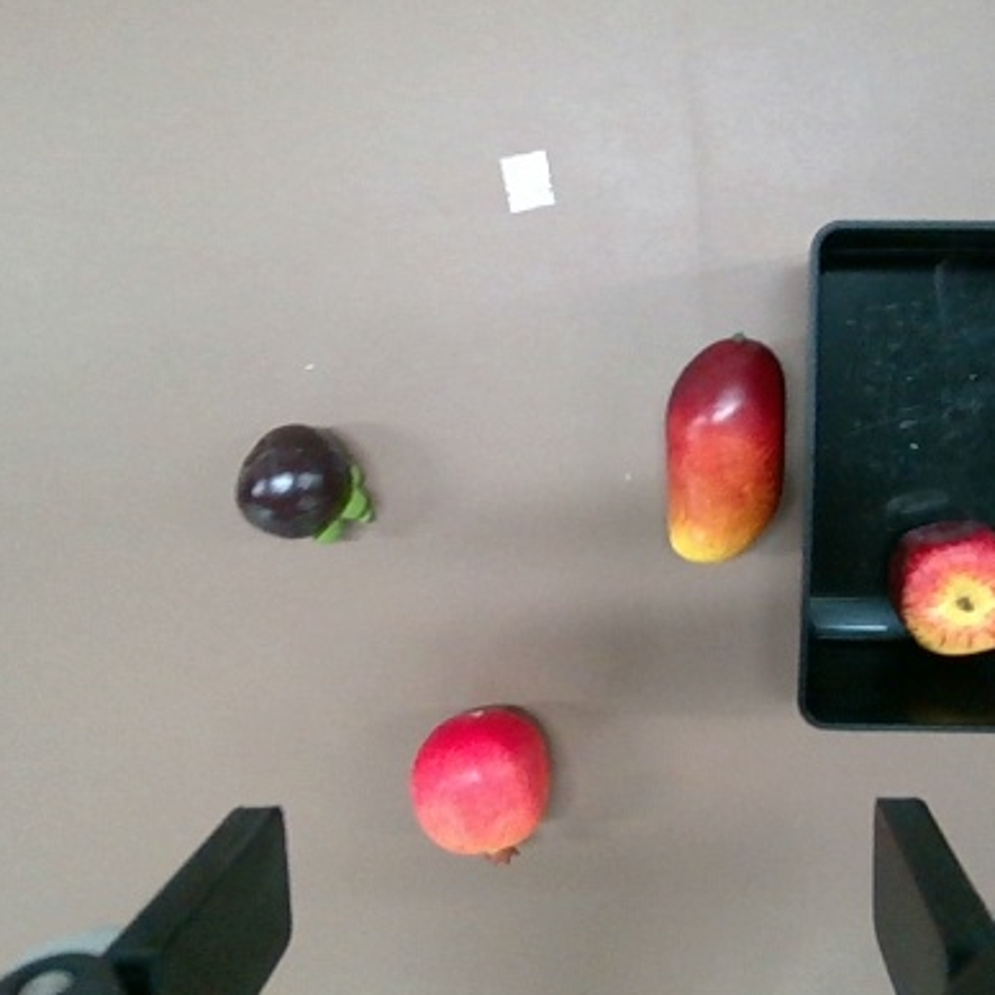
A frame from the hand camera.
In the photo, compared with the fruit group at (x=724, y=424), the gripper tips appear lower.
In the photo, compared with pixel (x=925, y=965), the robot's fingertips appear higher.
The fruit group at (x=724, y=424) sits 50.0cm from the camera.
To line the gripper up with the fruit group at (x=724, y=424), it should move 4.8cm right and 4.5cm up.
